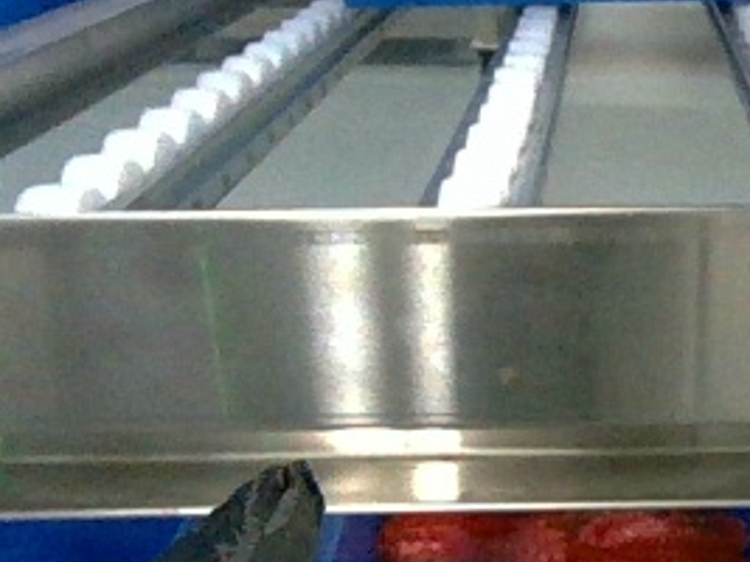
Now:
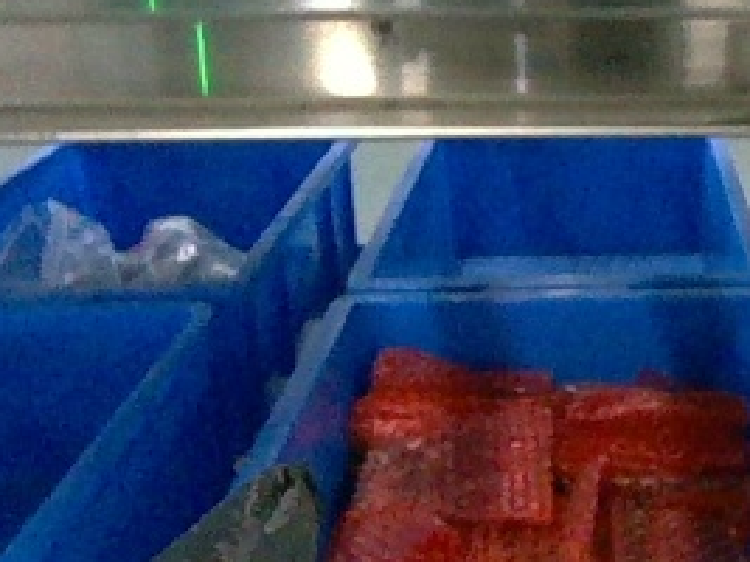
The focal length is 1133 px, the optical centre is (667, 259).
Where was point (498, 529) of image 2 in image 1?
out of view
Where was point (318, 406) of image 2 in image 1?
[348, 539]
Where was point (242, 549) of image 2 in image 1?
on the gripper
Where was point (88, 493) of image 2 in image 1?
out of view
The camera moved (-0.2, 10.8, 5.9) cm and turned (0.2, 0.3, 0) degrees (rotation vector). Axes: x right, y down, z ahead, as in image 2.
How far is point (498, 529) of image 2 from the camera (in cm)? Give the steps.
Same point in image 1: out of view, so can't triangulate
Depth ≈ 73.0 cm
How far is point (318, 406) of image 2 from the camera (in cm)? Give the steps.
Same point in image 1: (348, 539)
Lens distortion: small
With the camera's turn undone = (348, 539) rotated by (-0.2, -0.3, 0) degrees = (341, 544)
Shift in y = 544 - 406 = 138 px
Pixels from centre = 544 - 259 = 285 px
Depth = (focal length * move down - pixels from centre * move ahead) / shift = (1133 * 10.8 - 285 * 5.9) / 138 = (12236.4 - 1681.5) / 138 = 10554.9 / 138 = 76.5 cm
